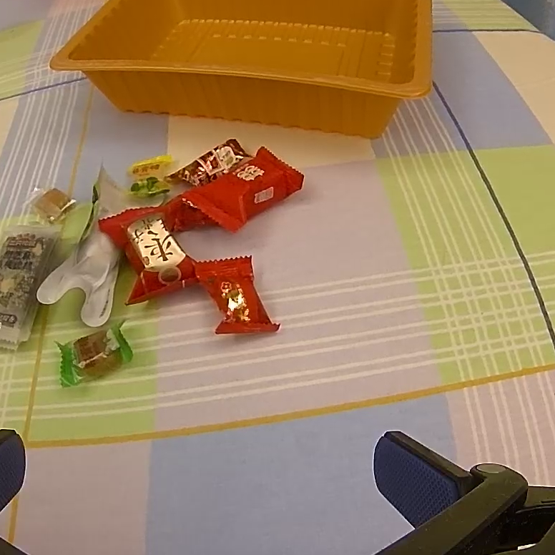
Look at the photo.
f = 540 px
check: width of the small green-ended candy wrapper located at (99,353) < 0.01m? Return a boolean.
false
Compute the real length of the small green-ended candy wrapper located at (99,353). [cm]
3.9
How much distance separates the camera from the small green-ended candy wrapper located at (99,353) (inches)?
11.0
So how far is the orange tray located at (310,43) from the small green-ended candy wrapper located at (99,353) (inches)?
13.5
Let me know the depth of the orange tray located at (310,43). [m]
0.436
